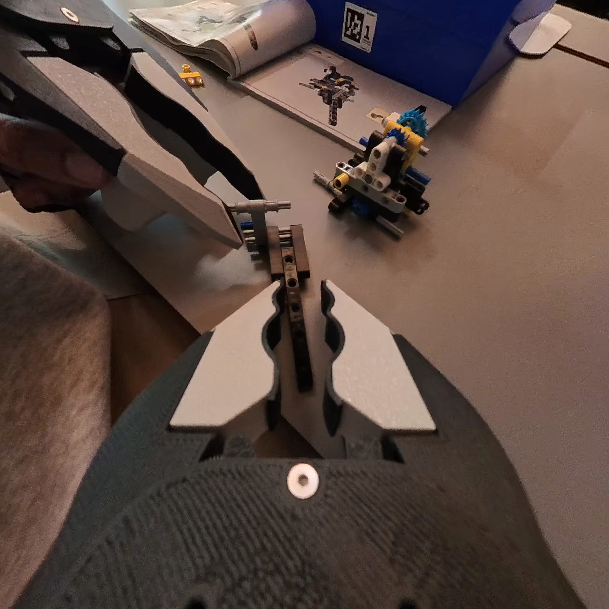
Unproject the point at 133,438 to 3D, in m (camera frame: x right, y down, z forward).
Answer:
(-0.041, 0.032, 0.061)

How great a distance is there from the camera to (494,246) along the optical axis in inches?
7.55

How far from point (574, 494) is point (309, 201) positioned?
22.9 centimetres

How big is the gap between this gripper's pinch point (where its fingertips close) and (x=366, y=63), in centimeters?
30.3

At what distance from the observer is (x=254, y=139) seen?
0.230 meters

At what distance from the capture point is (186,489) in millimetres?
48

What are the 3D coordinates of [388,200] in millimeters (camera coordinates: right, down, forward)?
(53, -66, 163)

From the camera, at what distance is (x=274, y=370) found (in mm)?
78

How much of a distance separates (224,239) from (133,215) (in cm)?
5.1

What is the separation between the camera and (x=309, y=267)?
158mm

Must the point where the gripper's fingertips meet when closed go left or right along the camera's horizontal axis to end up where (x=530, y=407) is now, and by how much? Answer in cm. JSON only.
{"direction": "right", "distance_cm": 12.6}

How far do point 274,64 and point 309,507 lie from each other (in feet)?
1.250

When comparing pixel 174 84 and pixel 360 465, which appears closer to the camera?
pixel 360 465

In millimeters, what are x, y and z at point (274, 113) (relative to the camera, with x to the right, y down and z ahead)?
(-29, -185, 248)

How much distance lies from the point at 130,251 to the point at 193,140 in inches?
3.22

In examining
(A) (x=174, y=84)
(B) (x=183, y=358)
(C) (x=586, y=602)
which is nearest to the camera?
(B) (x=183, y=358)

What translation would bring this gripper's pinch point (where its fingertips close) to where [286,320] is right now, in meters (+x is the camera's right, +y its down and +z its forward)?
(-0.011, 0.024, 0.004)

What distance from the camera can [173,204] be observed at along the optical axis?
12.5 cm

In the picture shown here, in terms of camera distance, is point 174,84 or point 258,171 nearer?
point 174,84

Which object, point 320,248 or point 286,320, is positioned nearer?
point 286,320

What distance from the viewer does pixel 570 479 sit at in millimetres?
128

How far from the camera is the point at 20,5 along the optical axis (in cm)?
9.6

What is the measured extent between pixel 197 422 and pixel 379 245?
16.3 centimetres

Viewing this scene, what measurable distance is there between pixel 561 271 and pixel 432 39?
0.239 meters

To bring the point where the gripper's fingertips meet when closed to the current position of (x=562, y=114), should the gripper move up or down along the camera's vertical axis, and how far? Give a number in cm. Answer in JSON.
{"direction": "up", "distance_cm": 19.2}

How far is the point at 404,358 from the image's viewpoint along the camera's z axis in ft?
0.273

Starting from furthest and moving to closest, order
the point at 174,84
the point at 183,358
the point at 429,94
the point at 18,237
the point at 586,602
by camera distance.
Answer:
the point at 429,94
the point at 18,237
the point at 174,84
the point at 586,602
the point at 183,358
